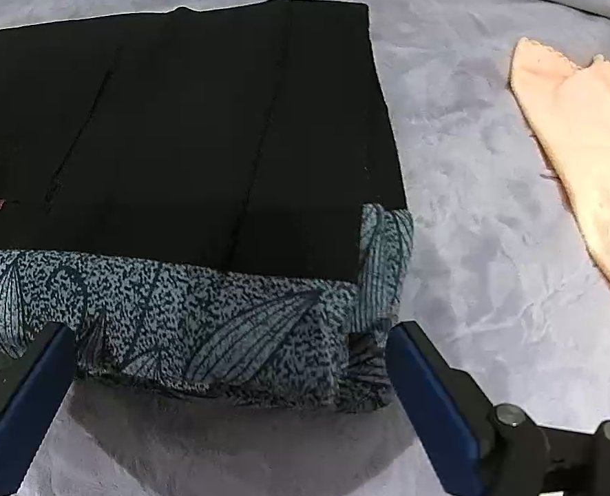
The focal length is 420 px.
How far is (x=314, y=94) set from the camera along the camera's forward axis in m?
0.18

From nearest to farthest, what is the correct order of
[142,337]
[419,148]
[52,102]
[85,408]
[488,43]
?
1. [142,337]
2. [85,408]
3. [52,102]
4. [419,148]
5. [488,43]

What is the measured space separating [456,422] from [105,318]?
0.11 m

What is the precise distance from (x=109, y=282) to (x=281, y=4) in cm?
18.8

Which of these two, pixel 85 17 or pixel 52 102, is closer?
pixel 52 102

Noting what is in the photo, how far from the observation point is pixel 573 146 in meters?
0.24

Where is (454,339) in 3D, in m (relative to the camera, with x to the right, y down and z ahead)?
(0.069, 0.042, 0.184)

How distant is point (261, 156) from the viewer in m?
0.16

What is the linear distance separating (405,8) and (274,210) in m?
0.26

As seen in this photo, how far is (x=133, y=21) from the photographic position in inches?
8.62

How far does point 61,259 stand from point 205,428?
0.286 ft

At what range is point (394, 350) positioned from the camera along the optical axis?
116mm

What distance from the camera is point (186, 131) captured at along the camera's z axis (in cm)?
17.2

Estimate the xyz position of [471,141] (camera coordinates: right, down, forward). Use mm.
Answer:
(106, -63, 246)

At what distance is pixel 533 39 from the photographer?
29.9cm

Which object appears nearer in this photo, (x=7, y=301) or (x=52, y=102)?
(x=7, y=301)

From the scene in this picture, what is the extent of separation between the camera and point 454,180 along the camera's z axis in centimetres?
23.0
